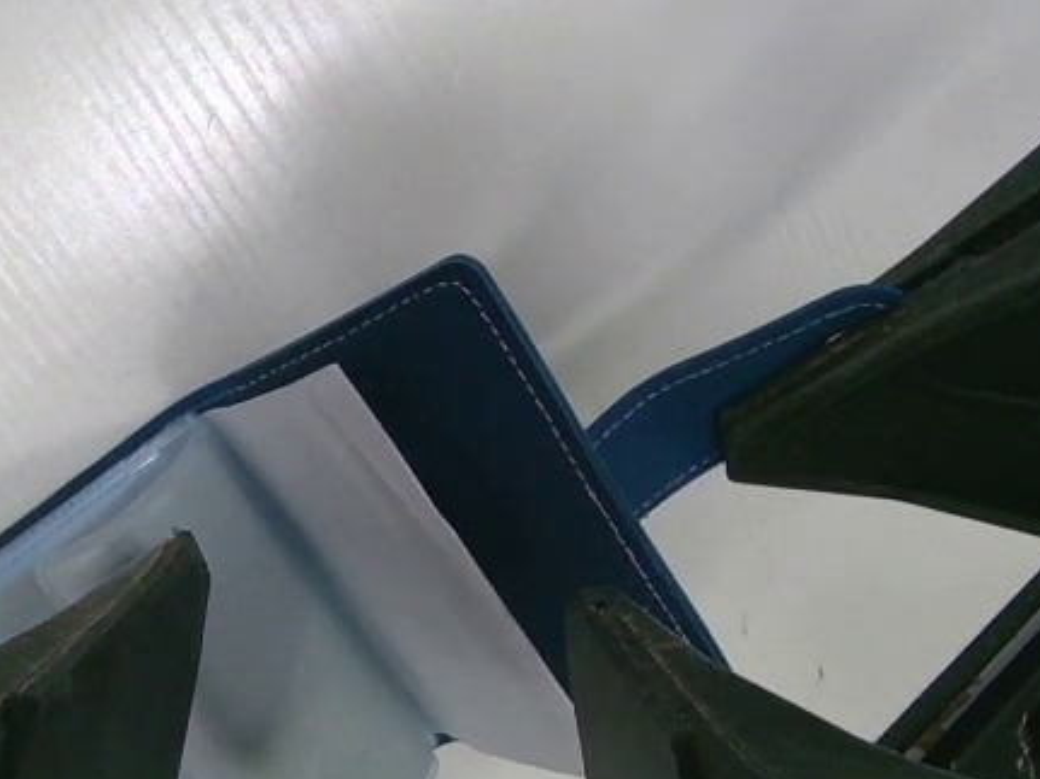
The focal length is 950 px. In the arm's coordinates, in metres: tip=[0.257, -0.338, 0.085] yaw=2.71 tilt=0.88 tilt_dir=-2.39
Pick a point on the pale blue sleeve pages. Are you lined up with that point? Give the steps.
Pale blue sleeve pages: pixel (288, 625)
Where the gripper would land if lowered straight down: (299, 568)
Offset right in the image: about -0.002 m
Offset up in the image: about -0.012 m
Image right, in the arm's axes = (cos(yaw), sin(yaw)) = (cos(2.71), sin(2.71)) = (-0.908, 0.418)
Image up, in the arm's axes = (-sin(yaw), cos(yaw)) = (-0.418, -0.908)
Move = offset right * image right + offset up * image up = -0.002 * (-0.908, 0.418) + (-0.012) * (-0.418, -0.908) = (0.007, 0.010) m
New position = tip + move = (0.257, -0.338) + (0.007, 0.010) = (0.264, -0.328) m
Length of the move = sqrt(0.007^2 + 0.010^2) = 0.012 m
Lined up (within 0.02 m)? 0.012 < 0.02, so yes
